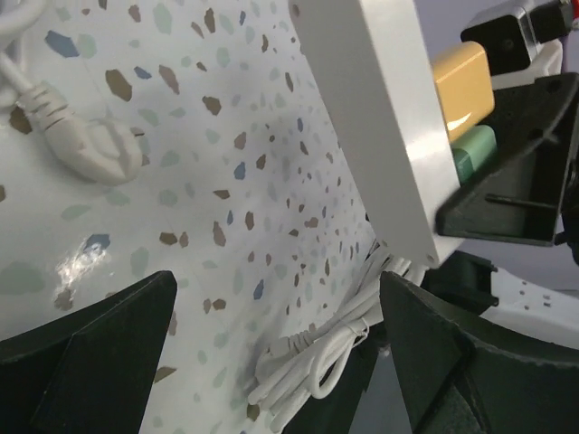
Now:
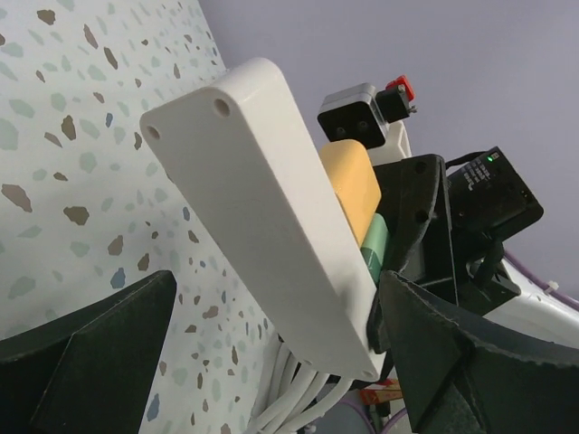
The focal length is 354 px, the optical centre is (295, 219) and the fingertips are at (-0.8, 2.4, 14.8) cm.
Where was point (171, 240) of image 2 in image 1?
[285, 146]
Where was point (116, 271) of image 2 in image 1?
[239, 164]
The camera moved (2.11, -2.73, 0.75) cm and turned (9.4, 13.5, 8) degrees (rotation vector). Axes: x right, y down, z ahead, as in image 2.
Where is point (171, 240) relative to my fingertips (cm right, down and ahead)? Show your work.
Same point in image 1: (285, 146)
Lens distortion: small
Corrected for the turn = (285, 146) rotated by (-9.4, -13.5, -8) degrees = (194, 212)
Parallax in y = 212 - 240 = -28 px
Pixels from centre = 212 - 219 = -7 px
Depth = (focal length * move down - pixels from centre * move ahead) / parallax = (354 * (-2.73) - (-7) * 0.75) / (-28) = (-966.42 - (-5.25)) / (-28) = -961.17 / (-28) = 34.3 cm
Right of the camera = (x - centre x) * depth / focal length = (171 - 295) * 34.3 / 354 = -12.0 cm
Down from the camera = (y - centre y) * depth / focal length = (240 - 219) * 34.3 / 354 = 2.0 cm
Offset = (right, down, depth) - fingertips = (-12.0, 2.0, 34.3) - (-0.8, 2.4, 14.8) = (-11.2, -0.4, 19.5) cm
Between the fingers? no
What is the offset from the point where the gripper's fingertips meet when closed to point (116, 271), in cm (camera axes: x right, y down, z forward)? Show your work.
Same point in image 1: (239, 164)
Lens distortion: small
Corrected for the turn = (239, 164) rotated by (-9.4, -13.5, -8) degrees = (146, 236)
Parallax in y = 236 - 271 = -35 px
Pixels from centre = 236 - 219 = 17 px
Depth = (focal length * move down - pixels from centre * move ahead) / parallax = (354 * (-2.73) - 17 * 0.75) / (-35) = (-966.42 - 12.75) / (-35) = -979.17 / (-35) = 28.0 cm
Right of the camera = (x - centre x) * depth / focal length = (116 - 295) * 28.0 / 354 = -14.2 cm
Down from the camera = (y - centre y) * depth / focal length = (271 - 219) * 28.0 / 354 = 4.1 cm
Offset = (right, down, depth) - fingertips = (-14.2, 4.1, 28.0) - (-0.8, 2.4, 14.8) = (-13.4, 1.7, 13.2) cm
Between the fingers? no
